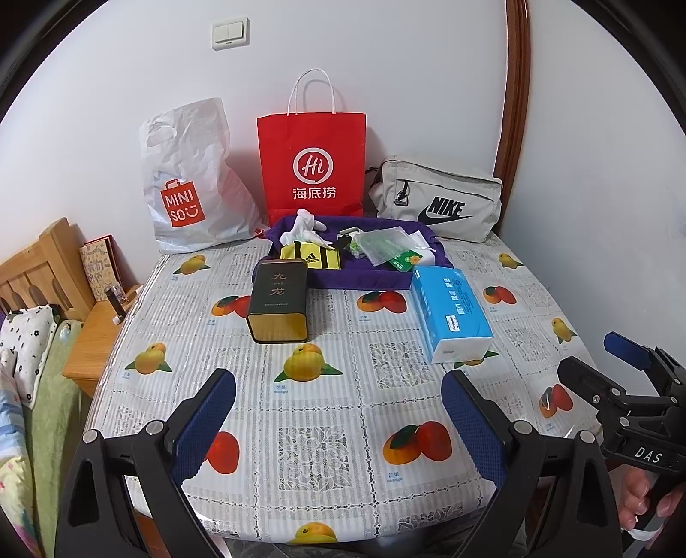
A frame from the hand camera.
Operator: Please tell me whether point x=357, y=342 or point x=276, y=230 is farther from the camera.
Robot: Point x=276, y=230 is further.
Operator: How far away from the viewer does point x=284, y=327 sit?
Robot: 347 millimetres or so.
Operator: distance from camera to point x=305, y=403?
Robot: Estimated at 300 millimetres.
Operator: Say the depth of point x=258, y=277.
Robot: 377 millimetres, roughly.
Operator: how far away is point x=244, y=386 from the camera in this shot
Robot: Point x=244, y=386 sits about 310 millimetres away.
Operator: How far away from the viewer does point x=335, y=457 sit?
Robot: Maybe 251 millimetres.
